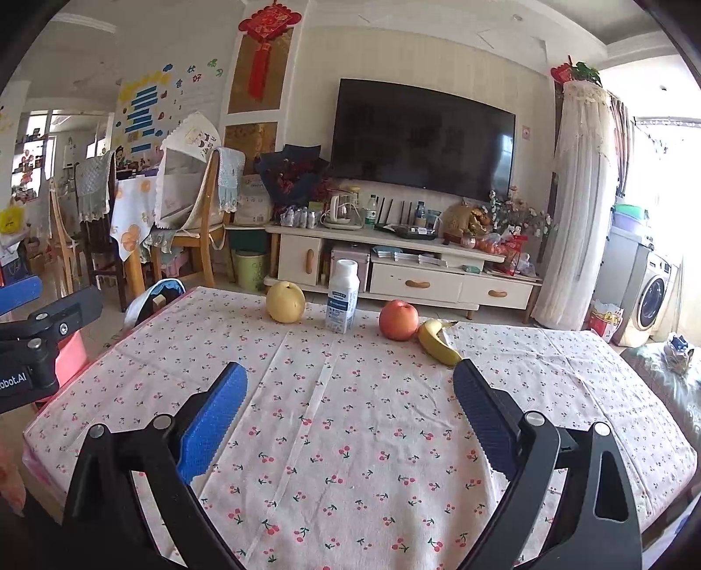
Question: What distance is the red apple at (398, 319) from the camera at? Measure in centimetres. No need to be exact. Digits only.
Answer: 50

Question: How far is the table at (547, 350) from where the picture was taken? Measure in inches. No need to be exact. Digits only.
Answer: 19

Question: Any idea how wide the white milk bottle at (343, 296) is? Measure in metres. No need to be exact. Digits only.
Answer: 0.05

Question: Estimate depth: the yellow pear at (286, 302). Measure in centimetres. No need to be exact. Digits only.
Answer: 50

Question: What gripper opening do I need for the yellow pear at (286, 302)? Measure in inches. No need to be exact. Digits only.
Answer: 3

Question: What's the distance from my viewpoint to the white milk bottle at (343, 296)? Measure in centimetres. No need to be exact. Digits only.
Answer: 49

